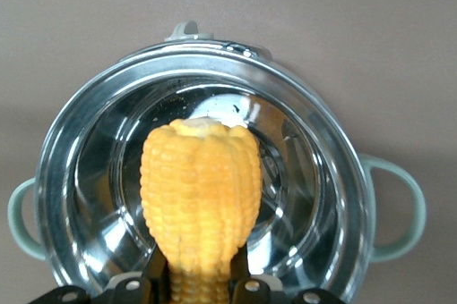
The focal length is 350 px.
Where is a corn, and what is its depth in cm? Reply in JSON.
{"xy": [201, 177], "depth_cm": 12.6}
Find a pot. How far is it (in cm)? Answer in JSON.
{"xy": [338, 249], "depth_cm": 24.2}
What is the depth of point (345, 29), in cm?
32.9
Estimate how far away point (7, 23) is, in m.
0.39
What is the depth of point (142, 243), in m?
0.29
